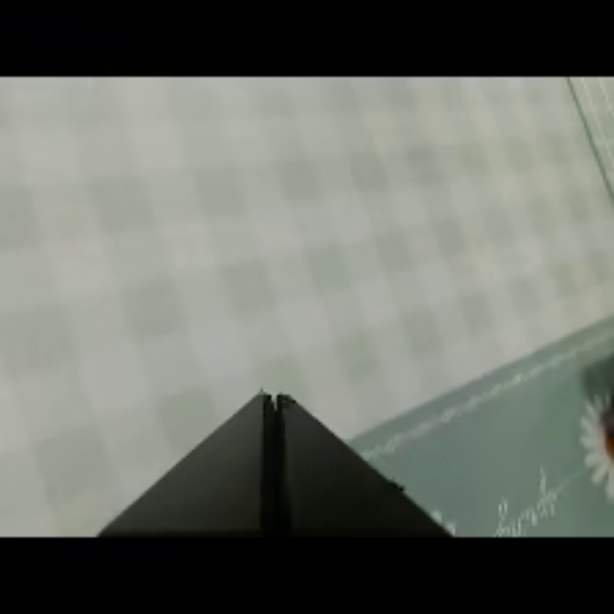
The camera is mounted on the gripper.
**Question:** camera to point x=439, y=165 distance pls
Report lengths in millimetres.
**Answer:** 616 millimetres.

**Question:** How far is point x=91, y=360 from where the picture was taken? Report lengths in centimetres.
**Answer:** 39.6 centimetres.

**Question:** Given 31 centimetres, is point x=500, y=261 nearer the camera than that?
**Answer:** No.

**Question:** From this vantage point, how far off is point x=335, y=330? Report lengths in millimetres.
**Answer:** 504 millimetres.

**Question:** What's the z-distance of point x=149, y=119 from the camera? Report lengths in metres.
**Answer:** 0.460 metres.

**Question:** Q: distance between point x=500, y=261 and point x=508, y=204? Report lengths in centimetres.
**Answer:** 6.8 centimetres.

